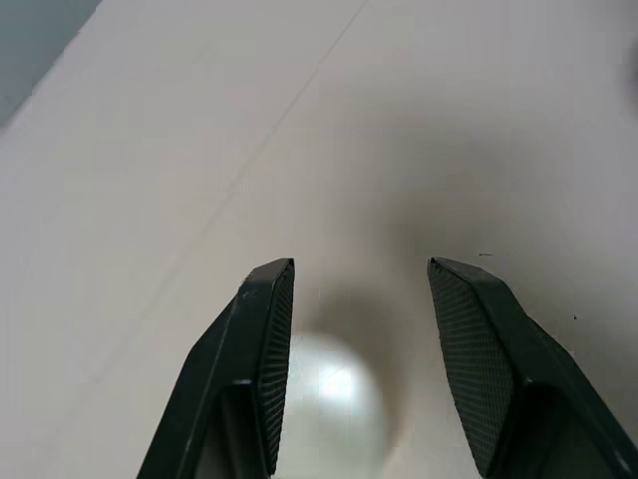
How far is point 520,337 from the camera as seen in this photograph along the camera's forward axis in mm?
64

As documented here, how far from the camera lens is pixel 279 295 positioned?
0.077 meters

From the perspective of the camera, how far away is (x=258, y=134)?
1.141ft

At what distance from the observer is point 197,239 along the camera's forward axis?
13.40 inches

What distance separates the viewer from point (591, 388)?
0.061 m

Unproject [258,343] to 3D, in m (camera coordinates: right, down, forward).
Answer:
(-0.010, 0.017, 0.064)

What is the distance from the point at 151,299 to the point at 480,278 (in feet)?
1.061

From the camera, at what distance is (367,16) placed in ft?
1.104

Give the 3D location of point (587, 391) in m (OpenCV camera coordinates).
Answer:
(0.042, 0.023, 0.060)

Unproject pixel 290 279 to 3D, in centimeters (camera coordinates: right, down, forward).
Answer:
(-0.7, 0.9, 9.5)

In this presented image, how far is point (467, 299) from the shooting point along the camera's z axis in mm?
76

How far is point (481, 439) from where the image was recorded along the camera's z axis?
71 millimetres

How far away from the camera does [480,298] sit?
7.2cm
